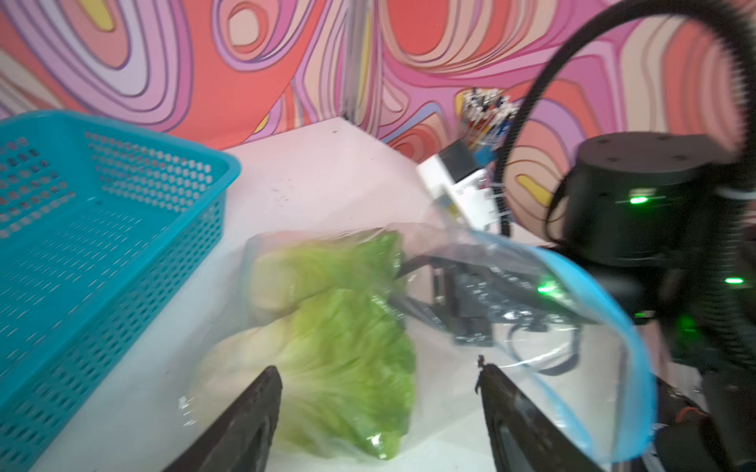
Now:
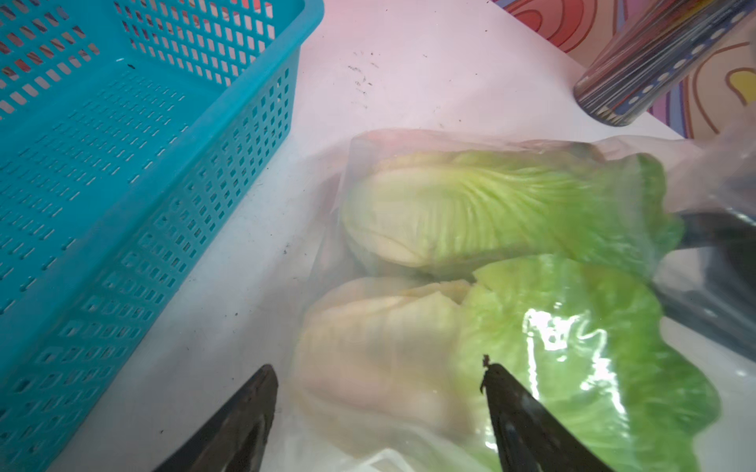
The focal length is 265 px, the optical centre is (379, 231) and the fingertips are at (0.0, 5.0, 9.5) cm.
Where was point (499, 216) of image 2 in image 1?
[319, 273]
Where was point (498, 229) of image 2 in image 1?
[318, 280]
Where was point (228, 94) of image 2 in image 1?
[176, 221]
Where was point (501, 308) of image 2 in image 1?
[309, 321]
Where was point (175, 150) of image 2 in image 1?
[131, 258]
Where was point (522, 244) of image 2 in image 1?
[329, 286]
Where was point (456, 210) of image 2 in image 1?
[298, 273]
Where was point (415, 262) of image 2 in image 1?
[279, 307]
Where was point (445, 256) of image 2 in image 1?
[292, 301]
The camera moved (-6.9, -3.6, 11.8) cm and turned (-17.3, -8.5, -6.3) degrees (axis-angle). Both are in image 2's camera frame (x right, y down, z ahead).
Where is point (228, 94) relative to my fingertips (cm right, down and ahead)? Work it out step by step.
Same point in image 1: (176, 221)
Lens distortion: small, but non-square pixels can throw off triangulation
Estimated depth ≈ 13.7 cm
Right of the camera ≈ -7.8 cm
Down from the camera ≈ -6.7 cm
Offset = (right, down, depth) - fingertips = (-7.8, -6.7, 13.7) - (0.0, 5.0, 9.5) = (-7.8, -11.7, 4.2) cm
Is that point where the fingertips would close? no
